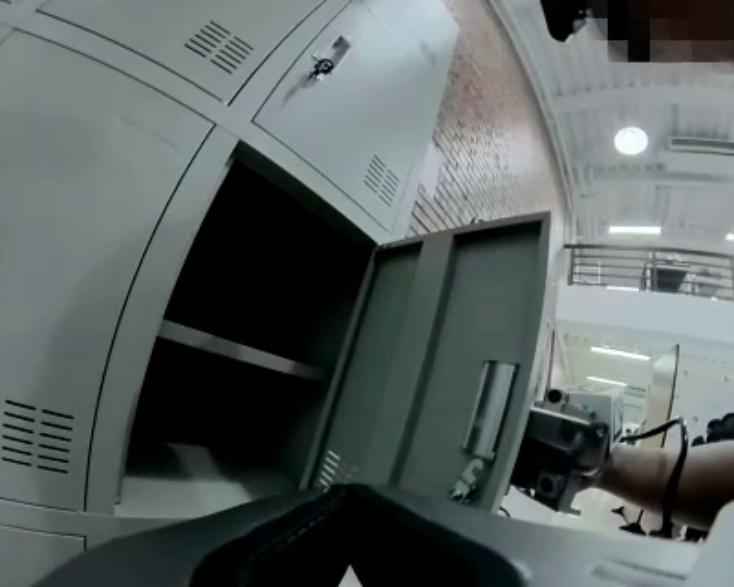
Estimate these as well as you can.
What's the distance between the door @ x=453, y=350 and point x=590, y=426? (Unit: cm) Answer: 16.9
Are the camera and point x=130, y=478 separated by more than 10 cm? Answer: Yes
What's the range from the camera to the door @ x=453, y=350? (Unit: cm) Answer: 29.1
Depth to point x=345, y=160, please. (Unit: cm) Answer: 39.8
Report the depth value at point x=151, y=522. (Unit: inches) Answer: 7.3
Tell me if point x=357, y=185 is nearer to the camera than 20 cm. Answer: No
